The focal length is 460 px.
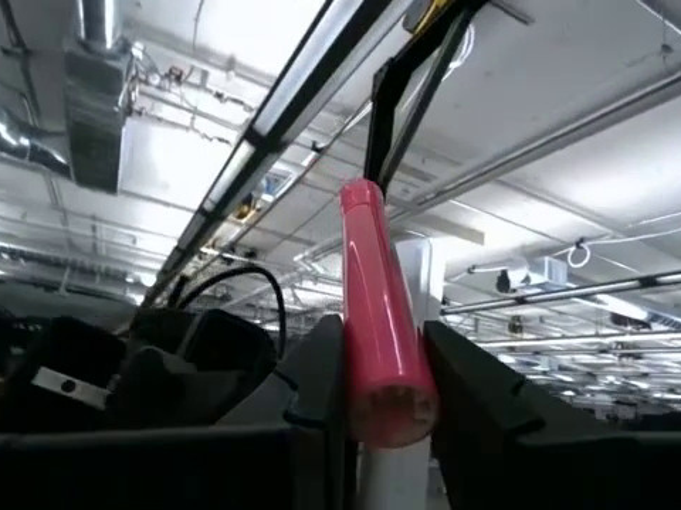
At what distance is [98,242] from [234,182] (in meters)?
3.31

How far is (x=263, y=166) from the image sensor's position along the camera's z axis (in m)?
2.32

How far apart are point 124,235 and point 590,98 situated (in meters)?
4.43

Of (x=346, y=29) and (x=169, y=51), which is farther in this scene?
(x=169, y=51)

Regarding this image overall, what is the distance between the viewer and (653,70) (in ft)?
6.71

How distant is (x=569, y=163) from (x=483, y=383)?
11.325ft

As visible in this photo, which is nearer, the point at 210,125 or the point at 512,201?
the point at 210,125

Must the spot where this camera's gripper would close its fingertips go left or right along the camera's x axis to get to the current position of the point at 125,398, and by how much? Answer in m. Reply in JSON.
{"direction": "left", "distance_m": 0.110}

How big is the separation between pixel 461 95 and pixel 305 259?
252.2 cm

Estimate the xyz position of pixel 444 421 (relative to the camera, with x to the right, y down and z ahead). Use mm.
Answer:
(20, 32, 88)

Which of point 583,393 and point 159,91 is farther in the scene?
point 583,393

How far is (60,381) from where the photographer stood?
0.693 feet

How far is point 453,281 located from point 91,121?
12.428 ft

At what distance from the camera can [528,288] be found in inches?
184.25

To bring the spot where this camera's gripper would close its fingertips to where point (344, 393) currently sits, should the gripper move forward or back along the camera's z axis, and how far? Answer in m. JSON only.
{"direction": "back", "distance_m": 0.018}

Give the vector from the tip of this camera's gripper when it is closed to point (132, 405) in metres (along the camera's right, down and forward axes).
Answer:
(-0.107, 0.049, 0.100)

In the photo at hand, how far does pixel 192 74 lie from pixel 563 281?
147.34 inches

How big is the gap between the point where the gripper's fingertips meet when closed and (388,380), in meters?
0.02

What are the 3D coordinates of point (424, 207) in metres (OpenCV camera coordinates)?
(0.671, -0.376, 3.640)

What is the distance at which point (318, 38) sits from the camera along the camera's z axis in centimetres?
155.1

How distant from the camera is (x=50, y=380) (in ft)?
0.69

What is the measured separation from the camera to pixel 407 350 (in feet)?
0.31

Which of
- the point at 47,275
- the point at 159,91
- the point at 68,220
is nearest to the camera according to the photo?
the point at 159,91

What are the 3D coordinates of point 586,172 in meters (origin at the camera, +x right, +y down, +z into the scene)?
(1.712, -0.577, 3.149)

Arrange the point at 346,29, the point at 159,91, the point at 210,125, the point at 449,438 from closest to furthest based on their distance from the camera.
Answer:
the point at 449,438 < the point at 346,29 < the point at 159,91 < the point at 210,125

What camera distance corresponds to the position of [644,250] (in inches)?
158.89

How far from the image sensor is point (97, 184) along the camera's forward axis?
12.409 ft
